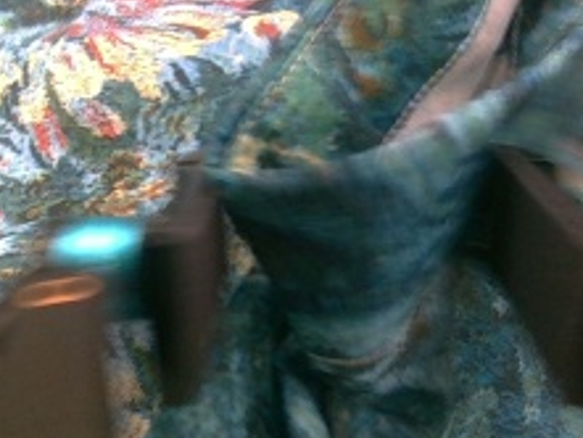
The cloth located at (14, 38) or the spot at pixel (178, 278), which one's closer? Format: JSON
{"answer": "spot at pixel (178, 278)"}
